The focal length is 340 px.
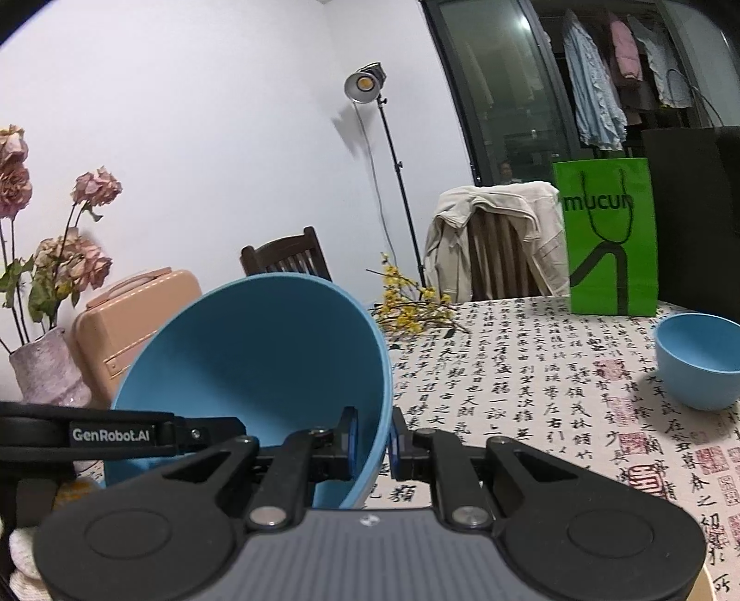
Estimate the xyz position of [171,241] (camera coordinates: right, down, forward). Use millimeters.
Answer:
(-563, -259, 828)

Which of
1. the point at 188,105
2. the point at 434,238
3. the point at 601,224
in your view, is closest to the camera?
the point at 601,224

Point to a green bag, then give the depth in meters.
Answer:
(609,236), 0.469 meters

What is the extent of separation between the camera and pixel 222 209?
0.99 meters

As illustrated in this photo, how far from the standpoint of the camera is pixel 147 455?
0.388 feet

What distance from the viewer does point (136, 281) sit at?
1.989 feet

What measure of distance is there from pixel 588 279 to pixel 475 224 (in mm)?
812

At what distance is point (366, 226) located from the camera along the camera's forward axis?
1.90m

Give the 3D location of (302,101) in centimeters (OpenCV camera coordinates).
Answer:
(-33.9, -114.1, 138.4)

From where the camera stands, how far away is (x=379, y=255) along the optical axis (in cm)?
202.4

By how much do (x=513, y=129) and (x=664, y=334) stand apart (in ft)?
6.29

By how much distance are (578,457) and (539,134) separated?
2.06m

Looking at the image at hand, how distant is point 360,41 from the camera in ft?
5.10

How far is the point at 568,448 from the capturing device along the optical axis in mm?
290

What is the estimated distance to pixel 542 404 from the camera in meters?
0.37

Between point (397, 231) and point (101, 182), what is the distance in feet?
5.39

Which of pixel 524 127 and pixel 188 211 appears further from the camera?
pixel 524 127

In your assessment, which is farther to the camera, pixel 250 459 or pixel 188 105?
pixel 188 105
